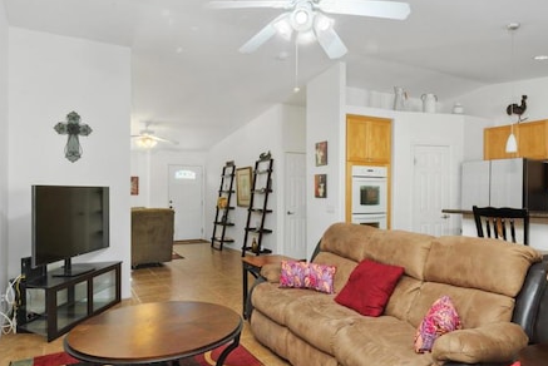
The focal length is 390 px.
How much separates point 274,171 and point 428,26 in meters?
3.72

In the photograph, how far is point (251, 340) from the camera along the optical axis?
3.20m

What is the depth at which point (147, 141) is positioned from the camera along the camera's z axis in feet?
25.2

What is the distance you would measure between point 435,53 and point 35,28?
4.41 meters

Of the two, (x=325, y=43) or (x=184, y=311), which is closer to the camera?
(x=184, y=311)

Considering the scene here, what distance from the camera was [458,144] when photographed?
19.6ft

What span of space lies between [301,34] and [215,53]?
7.28ft

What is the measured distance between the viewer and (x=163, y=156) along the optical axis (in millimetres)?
10045

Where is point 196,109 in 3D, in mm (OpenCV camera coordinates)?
(-1399, -1305, 7217)

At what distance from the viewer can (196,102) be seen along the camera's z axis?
6.80 meters

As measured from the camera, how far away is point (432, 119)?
230 inches

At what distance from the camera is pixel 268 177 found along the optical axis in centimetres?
721

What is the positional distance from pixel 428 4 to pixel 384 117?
2058 millimetres

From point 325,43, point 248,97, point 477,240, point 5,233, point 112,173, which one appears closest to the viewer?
point 477,240

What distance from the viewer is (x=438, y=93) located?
652 cm

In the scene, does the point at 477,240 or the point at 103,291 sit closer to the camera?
the point at 477,240

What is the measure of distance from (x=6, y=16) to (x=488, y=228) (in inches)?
190

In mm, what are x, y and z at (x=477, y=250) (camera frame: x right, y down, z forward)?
(1208, 401, 2288)

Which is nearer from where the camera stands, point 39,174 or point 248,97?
point 39,174

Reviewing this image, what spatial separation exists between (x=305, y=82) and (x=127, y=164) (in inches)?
113

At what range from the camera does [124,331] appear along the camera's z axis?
2.07 metres

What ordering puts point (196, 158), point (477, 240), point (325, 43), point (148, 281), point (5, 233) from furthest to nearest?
point (196, 158)
point (148, 281)
point (5, 233)
point (325, 43)
point (477, 240)

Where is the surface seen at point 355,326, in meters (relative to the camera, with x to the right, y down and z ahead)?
(0.48, 0.85, 2.26)
